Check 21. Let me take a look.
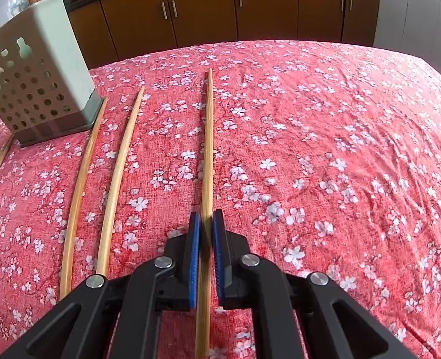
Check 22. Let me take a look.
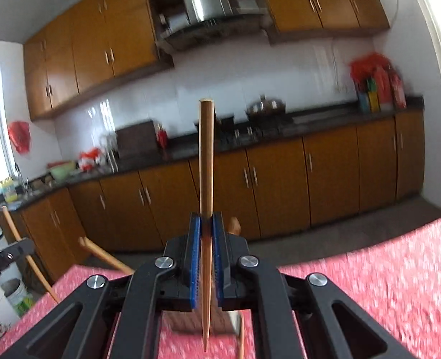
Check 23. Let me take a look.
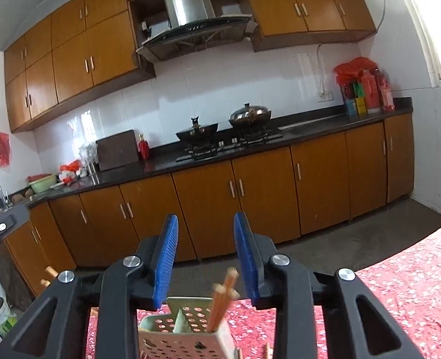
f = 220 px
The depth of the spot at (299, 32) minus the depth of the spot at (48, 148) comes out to -61.5 cm.
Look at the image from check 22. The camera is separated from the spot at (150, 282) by 6.8 cm.
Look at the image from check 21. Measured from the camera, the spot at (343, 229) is 12.2 cm away.
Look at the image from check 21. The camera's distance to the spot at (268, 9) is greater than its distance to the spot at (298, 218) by 90.2 cm.
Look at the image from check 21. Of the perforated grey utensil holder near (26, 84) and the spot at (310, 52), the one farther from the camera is the spot at (310, 52).
